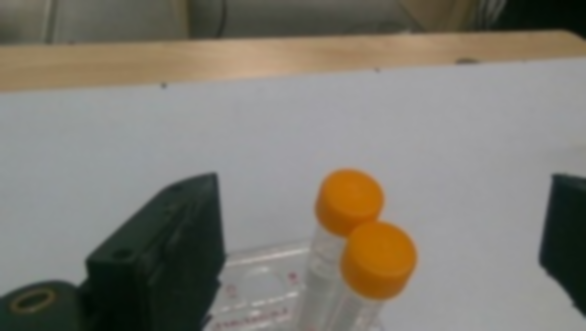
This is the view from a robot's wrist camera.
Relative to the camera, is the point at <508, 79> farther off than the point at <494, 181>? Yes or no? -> yes
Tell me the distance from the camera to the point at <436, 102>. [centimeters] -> 39.1
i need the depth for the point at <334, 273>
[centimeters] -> 14.5
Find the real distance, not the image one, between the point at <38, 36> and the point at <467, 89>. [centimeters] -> 167.3
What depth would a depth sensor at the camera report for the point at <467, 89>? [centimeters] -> 41.7
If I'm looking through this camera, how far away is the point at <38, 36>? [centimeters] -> 163.8
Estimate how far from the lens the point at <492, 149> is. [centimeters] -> 35.1
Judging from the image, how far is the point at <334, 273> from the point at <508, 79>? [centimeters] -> 39.0
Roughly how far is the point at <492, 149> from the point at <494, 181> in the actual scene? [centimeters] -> 4.0
